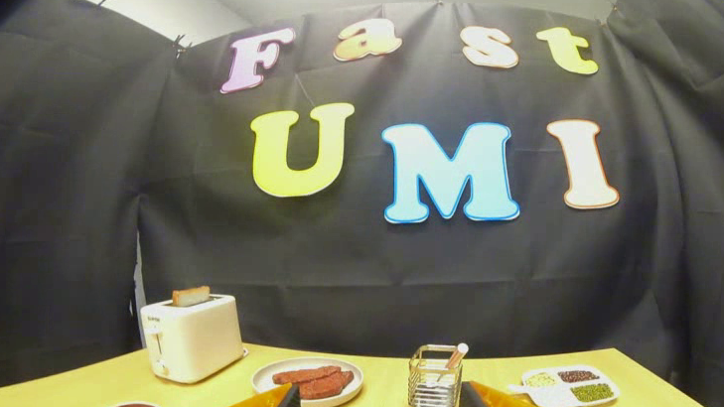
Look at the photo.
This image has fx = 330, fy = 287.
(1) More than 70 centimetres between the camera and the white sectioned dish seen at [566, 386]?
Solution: no
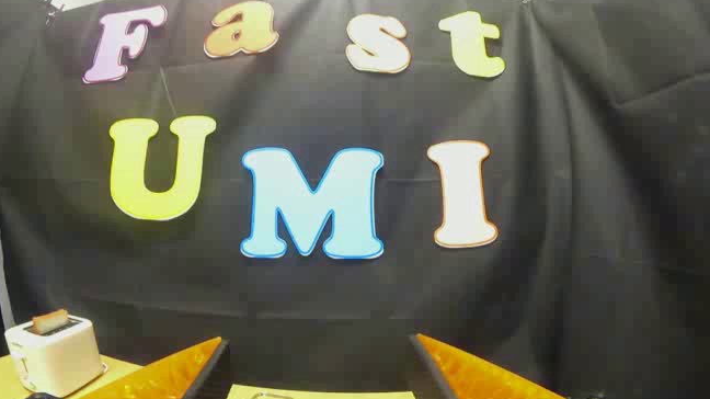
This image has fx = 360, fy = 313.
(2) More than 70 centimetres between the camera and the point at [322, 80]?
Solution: yes
